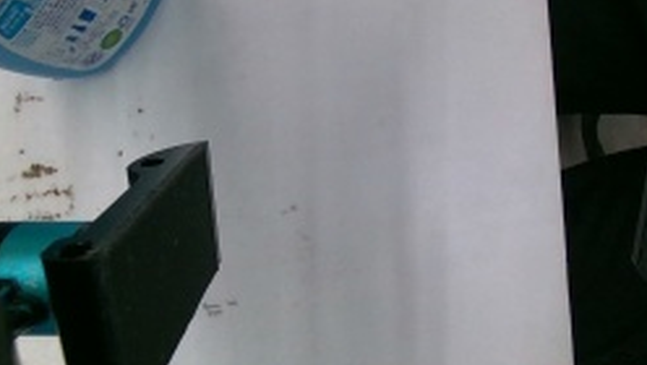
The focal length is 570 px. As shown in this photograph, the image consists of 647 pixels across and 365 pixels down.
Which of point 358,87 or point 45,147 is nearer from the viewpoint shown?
point 358,87

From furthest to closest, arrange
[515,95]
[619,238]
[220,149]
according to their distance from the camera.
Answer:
[619,238] → [220,149] → [515,95]

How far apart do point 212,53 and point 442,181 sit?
0.391ft

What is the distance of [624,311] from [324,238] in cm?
25.3

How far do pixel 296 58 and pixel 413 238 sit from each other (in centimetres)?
9.7

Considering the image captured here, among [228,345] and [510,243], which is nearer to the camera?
[510,243]

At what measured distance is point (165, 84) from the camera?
0.873 ft

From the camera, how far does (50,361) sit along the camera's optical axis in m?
0.284

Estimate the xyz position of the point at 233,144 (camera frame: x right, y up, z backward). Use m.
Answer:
(-0.040, 0.017, -0.264)

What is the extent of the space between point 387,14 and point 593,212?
237mm

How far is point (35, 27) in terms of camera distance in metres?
0.204

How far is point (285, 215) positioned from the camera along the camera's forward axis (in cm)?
26.3

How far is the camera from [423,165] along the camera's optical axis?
0.829 ft

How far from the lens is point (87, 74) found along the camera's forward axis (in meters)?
0.261

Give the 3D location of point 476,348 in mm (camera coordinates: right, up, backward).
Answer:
(70, -76, -256)

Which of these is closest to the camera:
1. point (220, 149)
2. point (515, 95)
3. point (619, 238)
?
point (515, 95)

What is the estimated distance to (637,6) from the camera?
0.342 metres

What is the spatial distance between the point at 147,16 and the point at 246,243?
11.1cm

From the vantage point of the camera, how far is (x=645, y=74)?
37.3 centimetres

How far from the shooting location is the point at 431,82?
249 millimetres

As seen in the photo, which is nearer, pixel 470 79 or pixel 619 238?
pixel 470 79

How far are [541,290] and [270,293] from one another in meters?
0.124

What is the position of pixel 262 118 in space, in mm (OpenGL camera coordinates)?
(-27, 29, -261)
